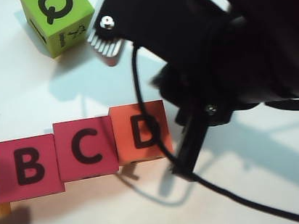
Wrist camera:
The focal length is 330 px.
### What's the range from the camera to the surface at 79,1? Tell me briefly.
From where the picture was taken, the surface at 79,1 is about 31.5 cm away.

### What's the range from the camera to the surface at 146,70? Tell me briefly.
From where the picture was taken, the surface at 146,70 is about 36.4 cm away.

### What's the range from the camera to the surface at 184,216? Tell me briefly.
From where the picture was taken, the surface at 184,216 is about 33.3 cm away.

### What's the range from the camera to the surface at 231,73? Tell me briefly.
From where the picture was taken, the surface at 231,73 is about 20.4 cm away.

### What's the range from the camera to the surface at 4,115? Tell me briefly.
From where the picture was taken, the surface at 4,115 is about 32.5 cm away.

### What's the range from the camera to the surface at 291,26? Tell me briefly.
From where the picture was taken, the surface at 291,26 is about 14.0 cm away.

